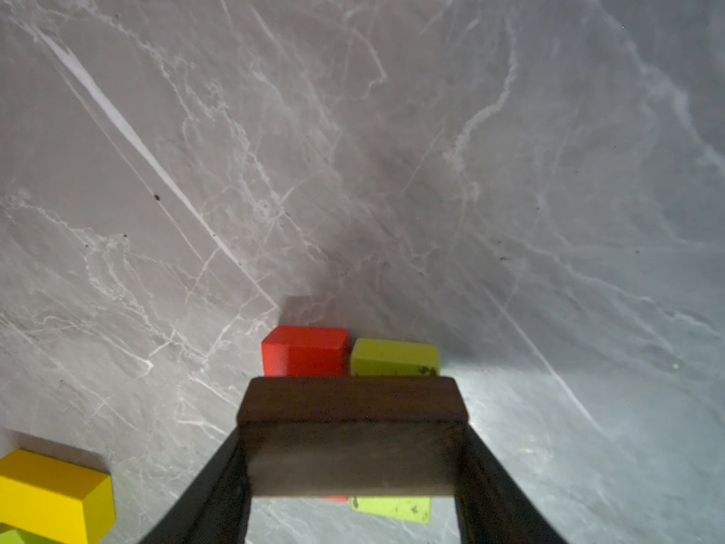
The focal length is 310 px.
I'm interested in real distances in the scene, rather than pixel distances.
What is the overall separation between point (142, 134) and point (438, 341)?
135 mm

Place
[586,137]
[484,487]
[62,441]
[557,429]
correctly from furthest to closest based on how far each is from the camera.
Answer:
[62,441]
[557,429]
[586,137]
[484,487]

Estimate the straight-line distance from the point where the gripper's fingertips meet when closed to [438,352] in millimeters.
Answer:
43

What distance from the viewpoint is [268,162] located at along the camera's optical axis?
10.9 cm

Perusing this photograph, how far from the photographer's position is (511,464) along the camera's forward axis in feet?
0.398

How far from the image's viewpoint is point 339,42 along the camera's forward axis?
97 mm

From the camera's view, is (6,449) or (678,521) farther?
(6,449)

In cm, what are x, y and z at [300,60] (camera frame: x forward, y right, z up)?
(10.0, -2.1, 6.7)

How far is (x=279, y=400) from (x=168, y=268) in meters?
0.080

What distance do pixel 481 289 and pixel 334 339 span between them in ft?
0.179

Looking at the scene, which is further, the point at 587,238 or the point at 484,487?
the point at 587,238

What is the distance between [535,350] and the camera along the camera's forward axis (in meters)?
0.110

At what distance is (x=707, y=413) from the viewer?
0.348 ft

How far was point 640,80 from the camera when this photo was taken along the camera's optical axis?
8.8 cm

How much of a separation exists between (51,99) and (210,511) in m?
0.155

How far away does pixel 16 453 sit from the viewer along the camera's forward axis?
0.162 m

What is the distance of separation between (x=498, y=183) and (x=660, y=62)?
5.0 cm

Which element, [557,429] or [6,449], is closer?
[557,429]

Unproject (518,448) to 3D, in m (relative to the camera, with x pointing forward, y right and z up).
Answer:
(0.119, 0.059, -0.063)

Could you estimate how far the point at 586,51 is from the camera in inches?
3.48

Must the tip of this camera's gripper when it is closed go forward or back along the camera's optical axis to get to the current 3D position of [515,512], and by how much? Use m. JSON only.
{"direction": "back", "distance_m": 0.034}

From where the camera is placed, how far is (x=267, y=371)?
0.111m

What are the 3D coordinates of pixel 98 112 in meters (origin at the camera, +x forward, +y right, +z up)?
(0.115, -0.104, 0.059)

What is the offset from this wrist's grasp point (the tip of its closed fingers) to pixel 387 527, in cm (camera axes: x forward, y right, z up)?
(4.2, 1.5, -5.7)

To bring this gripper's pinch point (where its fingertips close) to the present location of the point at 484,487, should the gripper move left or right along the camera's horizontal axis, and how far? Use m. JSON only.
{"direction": "right", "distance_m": 0.031}

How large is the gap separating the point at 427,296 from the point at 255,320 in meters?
0.070

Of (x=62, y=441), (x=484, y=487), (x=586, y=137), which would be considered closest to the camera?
(x=484, y=487)
